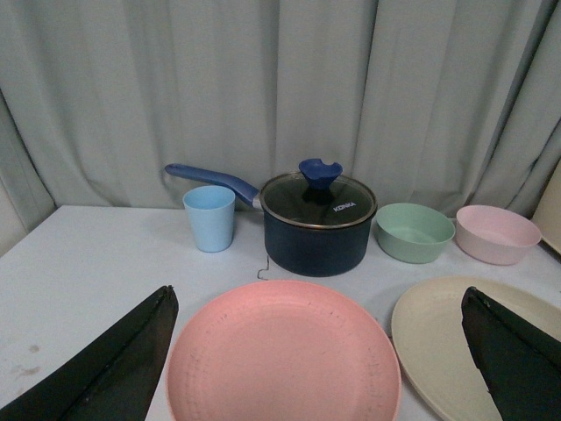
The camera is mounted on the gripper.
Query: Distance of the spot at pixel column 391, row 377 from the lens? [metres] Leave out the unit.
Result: 0.332
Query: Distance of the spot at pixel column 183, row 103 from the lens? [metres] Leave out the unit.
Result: 0.513
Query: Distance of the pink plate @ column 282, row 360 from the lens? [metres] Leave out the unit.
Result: 0.375
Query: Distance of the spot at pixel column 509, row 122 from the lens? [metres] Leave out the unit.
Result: 0.536
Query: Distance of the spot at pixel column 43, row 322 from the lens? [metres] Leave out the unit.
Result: 0.421
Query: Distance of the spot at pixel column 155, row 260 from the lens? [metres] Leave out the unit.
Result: 0.528
